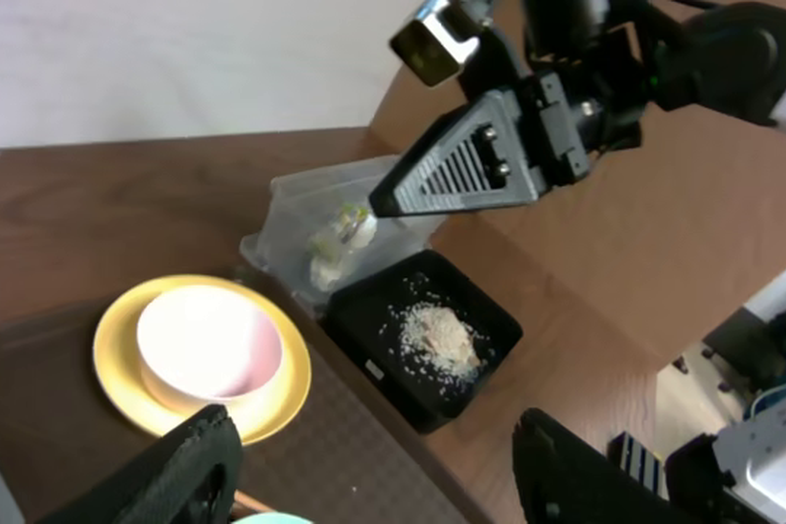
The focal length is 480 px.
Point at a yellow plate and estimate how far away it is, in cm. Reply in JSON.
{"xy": [259, 422], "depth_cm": 40.9}
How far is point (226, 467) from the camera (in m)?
0.095
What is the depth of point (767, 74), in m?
0.258
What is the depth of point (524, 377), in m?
0.662
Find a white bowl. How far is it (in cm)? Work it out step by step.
Pixel: (211, 347)
Opposite edges: (140, 360), (276, 329)
Size in the image = sqrt((276 - 140)^2 + (360 - 329)^2) = 139 px
Actual size: about 11.6 cm
Distance = focal length * actual size / size in the image = 480 * 11.6 / 139 = 40.1 cm
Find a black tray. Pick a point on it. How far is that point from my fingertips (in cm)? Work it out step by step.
Where the fingertips would meet: at (370, 430), depth: about 9.5 cm
Black tray: at (421, 278), depth: about 72.2 cm
Ahead = object depth - fingertip depth = 72.2 - 9.5 = 62.7 cm
Right of the fingertips: about 7.2 cm
Down from the fingertips: about -1.0 cm
Total distance = sqrt(ahead^2 + right^2 + down^2) = sqrt(62.7^2 + 7.2^2 + (-1.0)^2) = 63.1 cm
